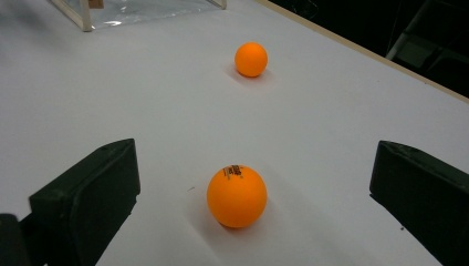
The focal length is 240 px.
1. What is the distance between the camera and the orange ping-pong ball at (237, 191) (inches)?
5.7 inches
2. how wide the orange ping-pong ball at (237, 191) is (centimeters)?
3.8 centimeters
